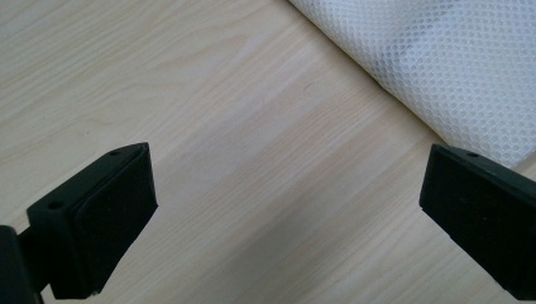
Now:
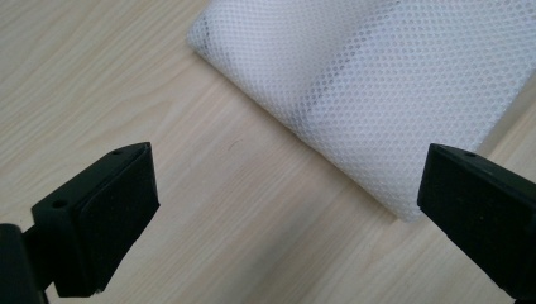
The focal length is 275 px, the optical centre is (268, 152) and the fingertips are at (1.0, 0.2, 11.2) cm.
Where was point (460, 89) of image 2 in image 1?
out of view
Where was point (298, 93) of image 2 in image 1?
[391, 36]
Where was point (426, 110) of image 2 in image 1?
[530, 64]
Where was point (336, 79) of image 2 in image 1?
[436, 24]
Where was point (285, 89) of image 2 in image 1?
[375, 31]
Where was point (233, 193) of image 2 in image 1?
[306, 131]
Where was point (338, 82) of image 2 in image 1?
[437, 28]
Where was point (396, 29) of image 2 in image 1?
out of view
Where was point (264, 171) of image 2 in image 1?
[340, 114]
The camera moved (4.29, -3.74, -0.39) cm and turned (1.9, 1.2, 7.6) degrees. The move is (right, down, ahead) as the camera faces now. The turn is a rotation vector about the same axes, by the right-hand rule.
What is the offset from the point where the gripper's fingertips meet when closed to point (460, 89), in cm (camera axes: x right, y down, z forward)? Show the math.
In image 1: out of view, so can't triangulate
Depth ≈ 15.8 cm
Right of the camera = (x − centre x) × depth / focal length = (460 − 268) × 15.8 / 275 = 11.0 cm
Down from the camera = (y − centre y) × depth / focal length = (89 − 152) × 15.8 / 275 = -3.6 cm
From the fingertips = (right, down, depth) − fingertips = (11.0, -3.6, 15.8) − (1.0, 0.2, 11.2) = (10.0, -3.8, 4.6) cm
If I closed now, would that point be between the fingertips? no
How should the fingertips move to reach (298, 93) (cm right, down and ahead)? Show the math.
In image 1: (391, 36)
Lens distortion: small
Without the rotation = (391, 36) rotated by (-1.9, -1.2, -7.6) degrees = (367, 33)
Disparity in x = 367 − 298 = 69 px
Pixels from centre = 367 − 268 = 99 px
Depth = (focal length × move right − pixels from centre × move ahead) / disparity = (275 × 4.29 − 99 × (-0.39)) / 69 = (1179.75 − (-38.61)) / 69 = 1218.36 / 69 = 17.7 cm
Right of the camera = (x − centre x) × depth / focal length = (298 − 268) × 17.7 / 275 = 1.9 cm
Down from the camera = (y − centre y) × depth / focal length = (93 − 152) × 17.7 / 275 = -3.8 cm
From the fingertips = (right, down, depth) − fingertips = (1.9, -3.8, 17.7) − (1.0, 0.2, 11.2) = (0.9, -4.0, 6.5) cm
If I closed now, would that point be between the fingertips? no
